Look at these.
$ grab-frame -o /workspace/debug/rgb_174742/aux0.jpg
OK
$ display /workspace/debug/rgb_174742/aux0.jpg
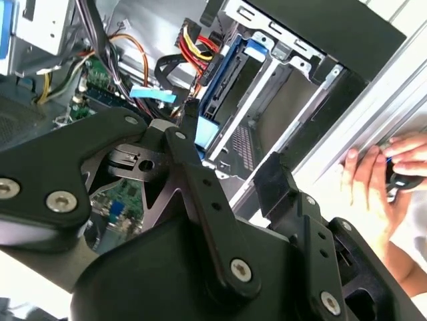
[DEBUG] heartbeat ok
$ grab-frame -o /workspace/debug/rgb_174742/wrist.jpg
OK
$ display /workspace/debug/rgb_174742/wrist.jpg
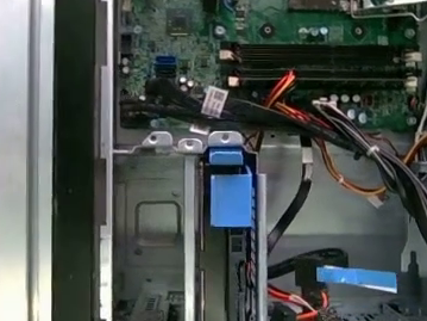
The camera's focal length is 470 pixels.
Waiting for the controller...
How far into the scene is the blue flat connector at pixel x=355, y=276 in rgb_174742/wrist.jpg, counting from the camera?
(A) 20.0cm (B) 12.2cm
A
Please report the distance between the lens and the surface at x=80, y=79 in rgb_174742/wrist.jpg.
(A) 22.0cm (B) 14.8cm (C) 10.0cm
A
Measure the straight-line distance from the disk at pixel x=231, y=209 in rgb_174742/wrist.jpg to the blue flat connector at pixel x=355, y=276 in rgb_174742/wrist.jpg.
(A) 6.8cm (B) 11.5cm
A
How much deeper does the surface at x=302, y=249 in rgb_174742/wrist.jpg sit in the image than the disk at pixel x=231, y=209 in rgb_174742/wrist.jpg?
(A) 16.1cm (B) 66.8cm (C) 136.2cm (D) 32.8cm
A
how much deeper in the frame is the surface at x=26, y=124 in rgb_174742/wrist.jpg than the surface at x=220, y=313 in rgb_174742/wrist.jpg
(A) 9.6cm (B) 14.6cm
B
